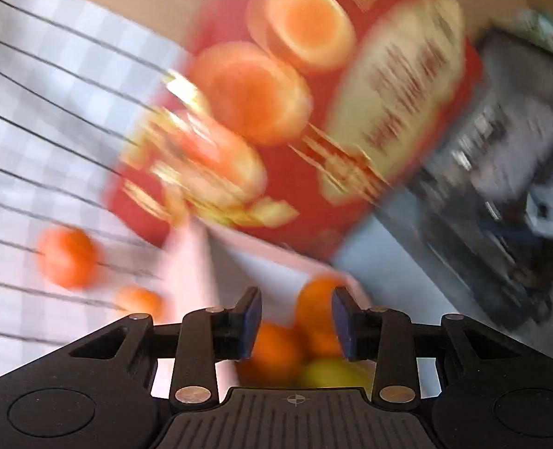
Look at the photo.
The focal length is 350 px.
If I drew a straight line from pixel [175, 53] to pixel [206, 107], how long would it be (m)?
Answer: 0.086 m
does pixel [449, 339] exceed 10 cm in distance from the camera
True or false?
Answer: false
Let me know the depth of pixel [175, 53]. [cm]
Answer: 29.2 cm
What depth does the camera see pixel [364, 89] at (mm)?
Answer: 274 mm
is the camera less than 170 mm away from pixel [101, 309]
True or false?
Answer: false
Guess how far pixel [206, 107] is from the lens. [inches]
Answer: 10.3 in
